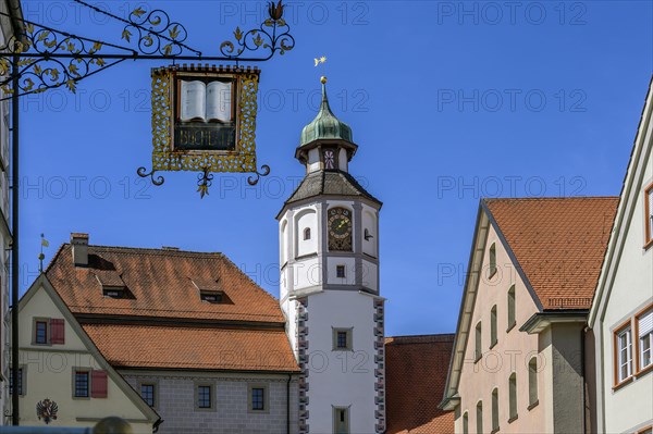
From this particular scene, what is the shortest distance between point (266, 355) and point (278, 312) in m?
3.30

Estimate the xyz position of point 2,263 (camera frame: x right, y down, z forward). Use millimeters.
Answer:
(-5171, 747, 26453)

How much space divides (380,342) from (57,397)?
16.4 metres

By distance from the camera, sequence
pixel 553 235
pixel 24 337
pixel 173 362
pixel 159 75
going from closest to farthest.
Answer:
pixel 159 75, pixel 553 235, pixel 24 337, pixel 173 362

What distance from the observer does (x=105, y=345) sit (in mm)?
65125

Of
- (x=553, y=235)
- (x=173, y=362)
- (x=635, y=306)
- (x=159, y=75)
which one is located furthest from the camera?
(x=173, y=362)

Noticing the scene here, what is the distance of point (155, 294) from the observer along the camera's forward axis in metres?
68.4

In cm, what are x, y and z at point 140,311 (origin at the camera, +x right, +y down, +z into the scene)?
(-753, 384, 6719)

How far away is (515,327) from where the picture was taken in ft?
119

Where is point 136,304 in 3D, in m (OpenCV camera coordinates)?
(-7.73, 3.54, 67.38)

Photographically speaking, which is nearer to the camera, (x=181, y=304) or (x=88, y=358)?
(x=88, y=358)

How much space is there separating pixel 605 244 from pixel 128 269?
37.0m

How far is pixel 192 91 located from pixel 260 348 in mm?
52159

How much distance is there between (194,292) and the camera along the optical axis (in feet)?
227

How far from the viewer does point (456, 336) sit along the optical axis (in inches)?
1718

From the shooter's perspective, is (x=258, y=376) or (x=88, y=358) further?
(x=258, y=376)

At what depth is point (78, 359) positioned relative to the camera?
5588 centimetres

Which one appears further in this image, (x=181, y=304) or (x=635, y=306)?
(x=181, y=304)

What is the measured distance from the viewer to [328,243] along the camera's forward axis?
69562 millimetres

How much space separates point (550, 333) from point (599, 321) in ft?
5.26

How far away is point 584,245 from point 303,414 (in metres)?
32.5

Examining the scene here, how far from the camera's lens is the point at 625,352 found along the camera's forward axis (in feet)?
99.9

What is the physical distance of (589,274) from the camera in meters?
34.1
